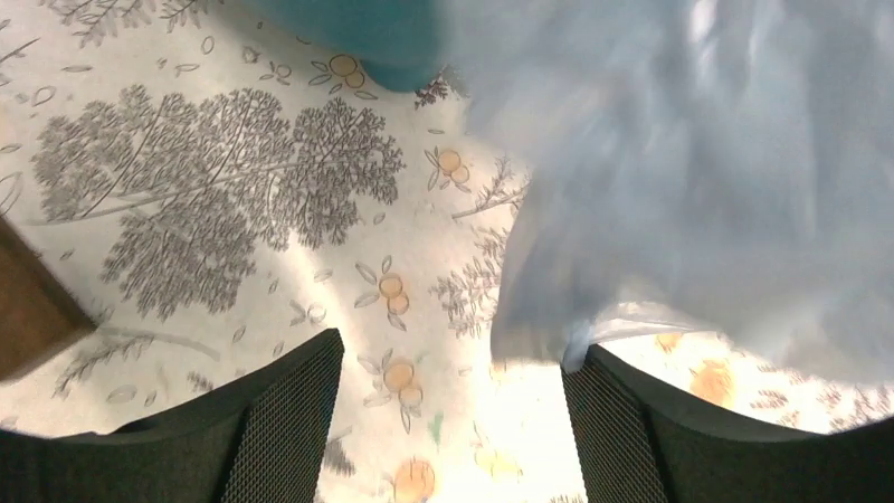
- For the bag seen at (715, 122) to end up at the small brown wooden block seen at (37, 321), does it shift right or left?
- Left
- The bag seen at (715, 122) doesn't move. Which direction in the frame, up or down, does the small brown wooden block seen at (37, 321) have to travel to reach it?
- Up
